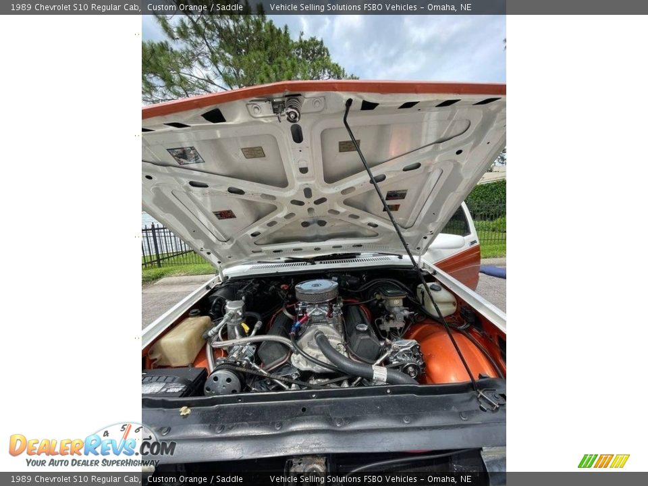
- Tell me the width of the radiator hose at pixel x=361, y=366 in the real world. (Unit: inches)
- 1.6 inches
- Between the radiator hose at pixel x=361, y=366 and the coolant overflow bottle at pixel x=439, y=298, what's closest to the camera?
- The radiator hose
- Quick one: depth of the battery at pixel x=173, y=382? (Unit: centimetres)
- 87.4 centimetres
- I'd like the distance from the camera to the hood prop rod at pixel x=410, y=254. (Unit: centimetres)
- 81.0 centimetres
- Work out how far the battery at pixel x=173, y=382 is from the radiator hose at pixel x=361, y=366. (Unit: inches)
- 21.4 inches
